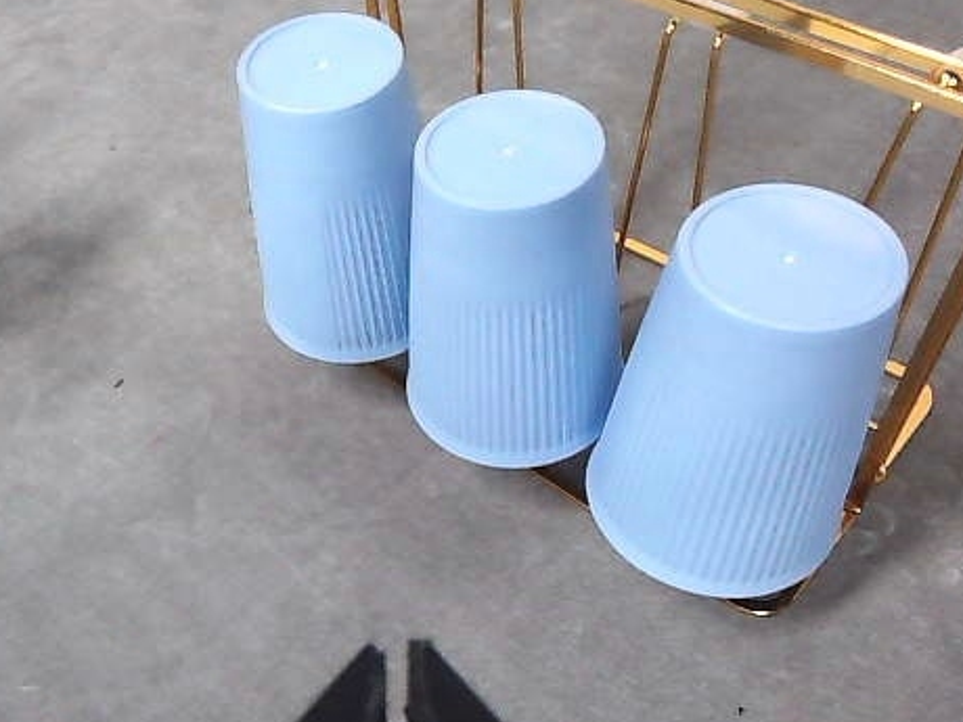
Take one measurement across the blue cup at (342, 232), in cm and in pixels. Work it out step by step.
Actual size ≈ 12.3 cm
Edges: (317, 16), (358, 361)
Size in pixels = √((358 - 317)² + (361 - 16)²) = 347 px
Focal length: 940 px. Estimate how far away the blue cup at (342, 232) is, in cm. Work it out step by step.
Distance = focal length · actual size / size in pixels = 940 · 12.3 / 347 = 33.3 cm
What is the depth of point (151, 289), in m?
0.479
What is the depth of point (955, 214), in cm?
42.9
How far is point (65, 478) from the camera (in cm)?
42.0
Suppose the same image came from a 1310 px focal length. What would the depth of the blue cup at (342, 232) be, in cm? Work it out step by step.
Distance = focal length · actual size / size in pixels = 1310 · 12.3 / 347 = 46.4 cm
